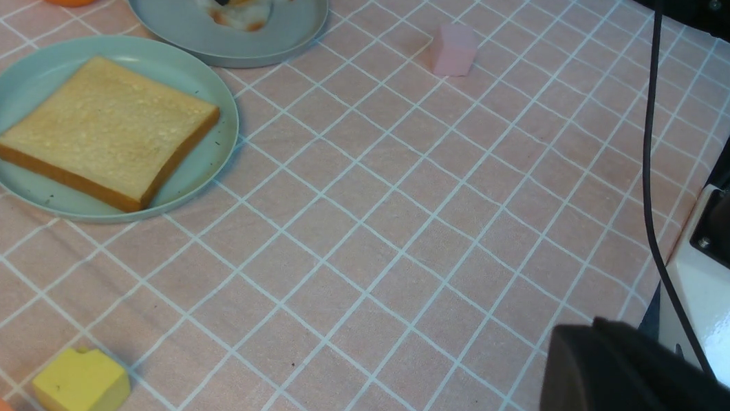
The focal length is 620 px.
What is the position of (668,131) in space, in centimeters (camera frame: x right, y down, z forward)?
(32.9, -8.0, 68.7)

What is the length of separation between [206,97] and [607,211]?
15.57 inches

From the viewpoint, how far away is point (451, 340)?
1.560 ft

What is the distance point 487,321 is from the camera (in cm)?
49.6

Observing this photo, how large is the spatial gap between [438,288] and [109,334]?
0.819 ft

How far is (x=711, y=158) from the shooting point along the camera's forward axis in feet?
2.21

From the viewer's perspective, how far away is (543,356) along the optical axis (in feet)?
1.60

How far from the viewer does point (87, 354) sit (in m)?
0.36

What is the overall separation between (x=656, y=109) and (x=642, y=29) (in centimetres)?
18.4

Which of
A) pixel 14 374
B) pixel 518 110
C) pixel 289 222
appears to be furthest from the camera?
pixel 518 110

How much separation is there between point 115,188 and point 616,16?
27.24 inches

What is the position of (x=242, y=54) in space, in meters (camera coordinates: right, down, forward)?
(-0.120, -0.148, 0.610)

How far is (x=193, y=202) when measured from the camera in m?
0.50

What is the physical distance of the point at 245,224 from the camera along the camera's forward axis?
0.50 metres

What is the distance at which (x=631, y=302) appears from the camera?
1.778ft

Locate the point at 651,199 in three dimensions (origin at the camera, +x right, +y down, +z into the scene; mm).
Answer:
(279, -5, 615)

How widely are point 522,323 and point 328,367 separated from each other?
0.17 metres

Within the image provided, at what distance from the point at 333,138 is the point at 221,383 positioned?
0.27 metres

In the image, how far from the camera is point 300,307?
18.15 inches

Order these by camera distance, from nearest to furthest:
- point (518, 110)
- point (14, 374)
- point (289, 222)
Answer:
1. point (14, 374)
2. point (289, 222)
3. point (518, 110)

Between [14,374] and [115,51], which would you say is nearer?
[14,374]

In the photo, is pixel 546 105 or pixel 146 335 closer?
pixel 146 335
